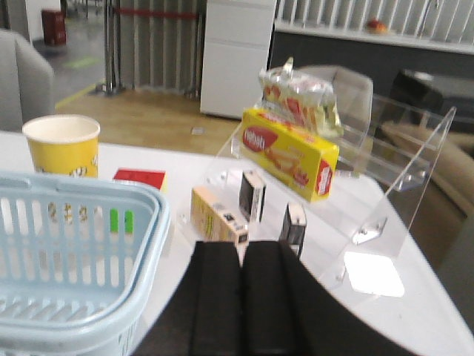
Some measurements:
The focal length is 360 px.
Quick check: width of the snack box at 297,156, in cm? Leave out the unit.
8.8
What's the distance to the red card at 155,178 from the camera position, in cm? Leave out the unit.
66.3
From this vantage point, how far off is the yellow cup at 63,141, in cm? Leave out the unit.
56.9
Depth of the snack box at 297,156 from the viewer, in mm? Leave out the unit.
535
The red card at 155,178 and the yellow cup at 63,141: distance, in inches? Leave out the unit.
6.5
